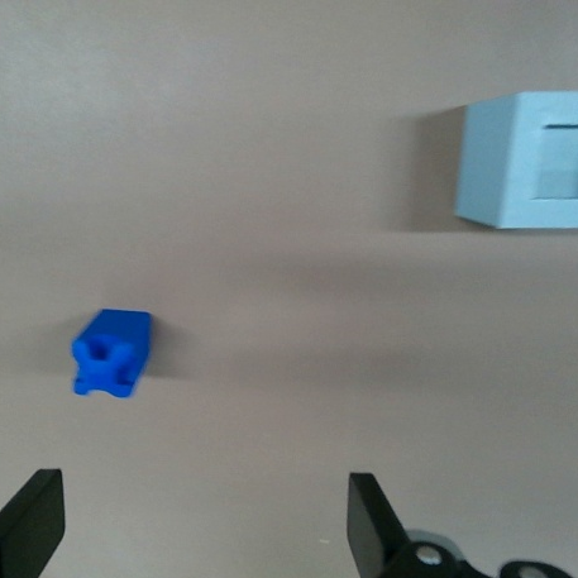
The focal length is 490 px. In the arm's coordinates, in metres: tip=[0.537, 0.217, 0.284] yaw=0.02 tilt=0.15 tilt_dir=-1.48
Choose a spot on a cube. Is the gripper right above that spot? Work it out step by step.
Cube: at (550, 161)
Spot straight below the gripper: (230, 275)
Error right in the picture ≈ 0.233 m
Error up in the picture ≈ 0.092 m
Picture right, in the arm's axes = (cos(yaw), sin(yaw)) = (cos(0.02), sin(0.02)) = (1.000, 0.020)
Picture up, in the arm's axes = (-sin(yaw), cos(yaw)) = (-0.020, 1.000)
Move = error right · picture right + error up · picture up = 0.233 · (1.000, 0.020) + 0.092 · (-0.020, 1.000) = (0.231, 0.097) m
Goal = tip + move = (0.537, 0.217) + (0.231, 0.097) = (0.768, 0.314) m
Length of the move = √(0.231² + 0.097²) = 0.251 m
Lined up (within 0.02 m)? 0.251 ≥ 0.02, so no
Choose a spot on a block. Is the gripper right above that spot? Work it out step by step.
Block: at (110, 354)
Spot straight below the gripper: (230, 275)
Error right in the picture ≈ -0.091 m
Error up in the picture ≈ -0.040 m
Picture right, in the arm's axes = (cos(yaw), sin(yaw)) = (cos(0.02), sin(0.02)) = (1.000, 0.020)
Picture up, in the arm's axes = (-sin(yaw), cos(yaw)) = (-0.020, 1.000)
Move = error right · picture right + error up · picture up = -0.091 · (1.000, 0.020) + (-0.040) · (-0.020, 1.000) = (-0.090, -0.042) m
Goal = tip + move = (0.537, 0.217) + (-0.090, -0.042) = (0.447, 0.175) m
Length of the move = √((-0.090)² + (-0.042)²) = 0.099 m
Lined up (within 0.02 m)? 0.099 ≥ 0.02, so no
